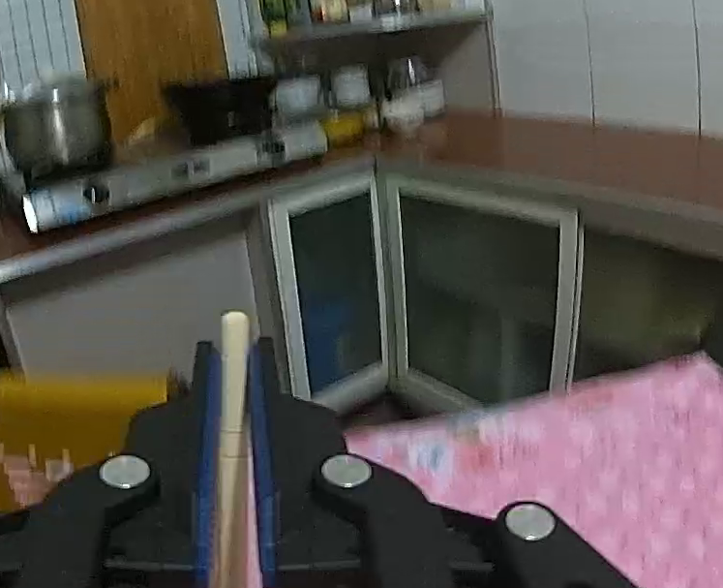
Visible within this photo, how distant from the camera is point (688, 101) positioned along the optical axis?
1287 millimetres

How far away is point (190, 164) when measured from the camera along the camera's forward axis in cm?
117.4

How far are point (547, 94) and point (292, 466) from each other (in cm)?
171.9

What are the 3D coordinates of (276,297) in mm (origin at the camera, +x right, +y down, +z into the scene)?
(-191, 9, 1342)

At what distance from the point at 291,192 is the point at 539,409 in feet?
2.945

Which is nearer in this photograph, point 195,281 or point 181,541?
point 181,541

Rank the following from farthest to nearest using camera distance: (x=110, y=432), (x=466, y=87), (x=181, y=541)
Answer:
1. (x=466, y=87)
2. (x=110, y=432)
3. (x=181, y=541)

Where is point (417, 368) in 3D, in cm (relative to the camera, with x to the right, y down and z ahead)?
(15.4, 20.0, 159.6)

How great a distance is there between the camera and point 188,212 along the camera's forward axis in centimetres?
111.8

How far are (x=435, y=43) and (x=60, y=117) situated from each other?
4.030 ft

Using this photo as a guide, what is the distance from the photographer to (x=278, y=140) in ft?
4.242

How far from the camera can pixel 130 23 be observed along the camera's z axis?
1427mm

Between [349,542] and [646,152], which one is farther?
[646,152]

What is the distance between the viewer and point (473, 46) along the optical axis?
1.713 m

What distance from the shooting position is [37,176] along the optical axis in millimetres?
1119

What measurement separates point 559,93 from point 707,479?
140.5 cm

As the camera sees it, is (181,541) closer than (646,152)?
Yes

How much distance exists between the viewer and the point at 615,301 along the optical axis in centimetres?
108.1

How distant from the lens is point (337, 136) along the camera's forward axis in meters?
1.502

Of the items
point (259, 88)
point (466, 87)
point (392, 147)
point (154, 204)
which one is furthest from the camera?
point (466, 87)

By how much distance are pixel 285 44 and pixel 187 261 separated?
34.96 inches

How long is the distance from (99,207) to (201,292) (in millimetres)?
306

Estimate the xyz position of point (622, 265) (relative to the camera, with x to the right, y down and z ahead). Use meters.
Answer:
(0.489, -0.035, 1.036)
